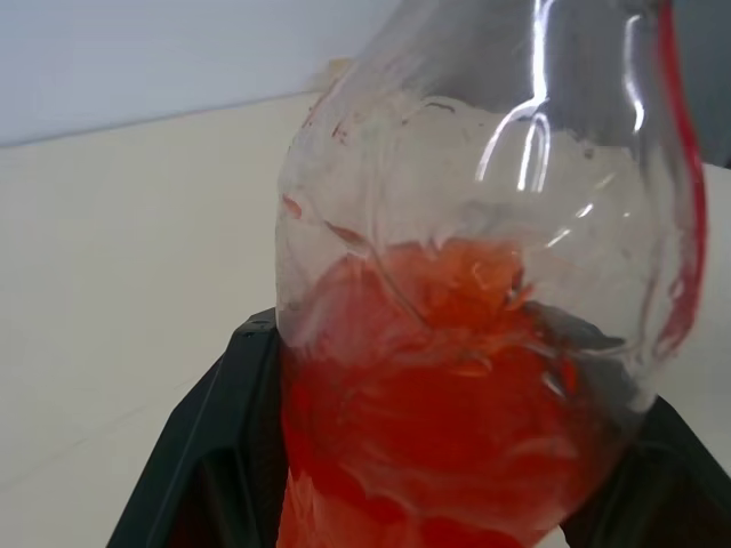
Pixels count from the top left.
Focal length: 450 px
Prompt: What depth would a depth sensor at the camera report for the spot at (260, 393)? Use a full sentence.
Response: From the viewpoint of this photo, the spot at (260, 393) is 2.6 in away.

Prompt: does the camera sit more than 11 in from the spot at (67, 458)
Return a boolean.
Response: false

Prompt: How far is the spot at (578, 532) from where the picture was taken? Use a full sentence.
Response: The camera's distance to the spot at (578, 532) comes out to 2.8 in.

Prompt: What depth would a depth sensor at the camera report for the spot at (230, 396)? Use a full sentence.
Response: The camera's distance to the spot at (230, 396) comes out to 2.6 in.

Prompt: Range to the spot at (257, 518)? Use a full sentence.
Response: The range from the camera to the spot at (257, 518) is 2.6 in.

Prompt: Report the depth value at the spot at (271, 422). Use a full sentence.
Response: The distance from the camera to the spot at (271, 422) is 2.7 in.

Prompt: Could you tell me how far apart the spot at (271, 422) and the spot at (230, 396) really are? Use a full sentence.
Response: distance from the spot at (271, 422) to the spot at (230, 396) is roughly 0.3 in

